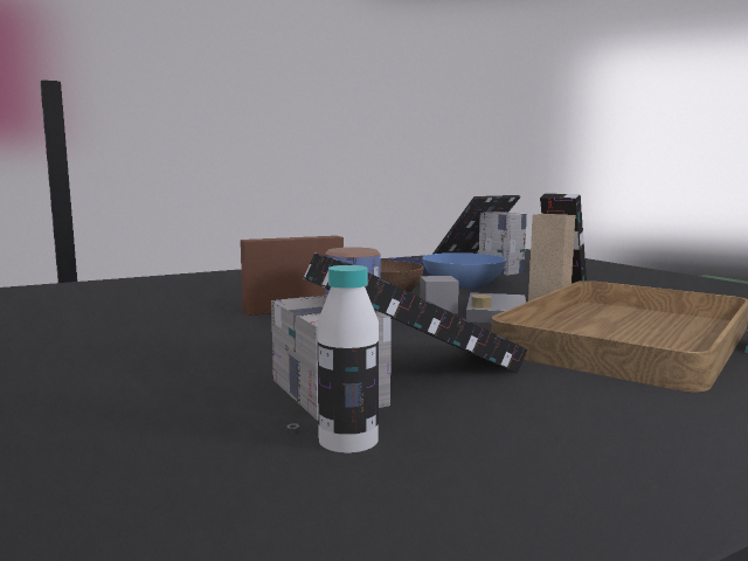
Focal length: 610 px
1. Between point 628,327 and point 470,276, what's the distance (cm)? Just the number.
32.9
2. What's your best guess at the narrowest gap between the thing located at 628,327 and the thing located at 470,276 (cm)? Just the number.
16.7
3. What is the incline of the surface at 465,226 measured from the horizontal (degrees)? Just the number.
48
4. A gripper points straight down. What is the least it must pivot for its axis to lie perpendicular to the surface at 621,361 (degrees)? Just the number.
90
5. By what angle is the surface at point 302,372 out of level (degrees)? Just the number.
90
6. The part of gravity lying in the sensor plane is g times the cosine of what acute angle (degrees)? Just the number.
10
